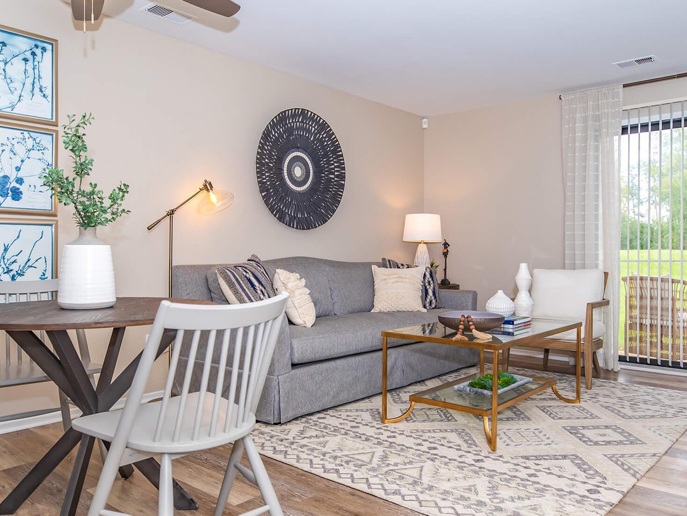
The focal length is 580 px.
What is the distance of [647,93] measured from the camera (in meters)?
4.92

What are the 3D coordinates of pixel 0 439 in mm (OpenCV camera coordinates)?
(-1862, 989, 3217)

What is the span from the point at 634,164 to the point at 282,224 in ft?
10.0

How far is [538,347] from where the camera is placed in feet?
13.7

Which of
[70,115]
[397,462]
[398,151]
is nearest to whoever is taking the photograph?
[397,462]

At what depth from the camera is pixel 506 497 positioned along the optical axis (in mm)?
2357

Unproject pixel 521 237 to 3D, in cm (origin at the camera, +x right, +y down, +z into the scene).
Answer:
(172, -19, 559)

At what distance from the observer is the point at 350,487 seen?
2499 millimetres

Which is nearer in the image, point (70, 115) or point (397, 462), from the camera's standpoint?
point (397, 462)

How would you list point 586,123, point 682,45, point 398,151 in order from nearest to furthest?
point 682,45
point 586,123
point 398,151

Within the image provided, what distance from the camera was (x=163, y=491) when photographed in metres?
1.58

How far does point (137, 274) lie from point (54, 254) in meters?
0.52

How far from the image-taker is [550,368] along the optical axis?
490cm

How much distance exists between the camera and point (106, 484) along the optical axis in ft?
5.37

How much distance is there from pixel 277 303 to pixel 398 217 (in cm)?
446

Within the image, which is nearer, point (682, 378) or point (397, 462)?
point (397, 462)

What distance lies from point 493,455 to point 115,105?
3092mm

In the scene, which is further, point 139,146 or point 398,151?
point 398,151

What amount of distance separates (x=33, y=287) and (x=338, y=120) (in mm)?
3205

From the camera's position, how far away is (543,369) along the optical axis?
4.84 meters

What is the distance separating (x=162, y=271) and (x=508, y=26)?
9.21 feet

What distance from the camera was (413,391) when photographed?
163 inches

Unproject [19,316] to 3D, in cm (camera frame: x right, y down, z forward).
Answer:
(-111, 20, 203)
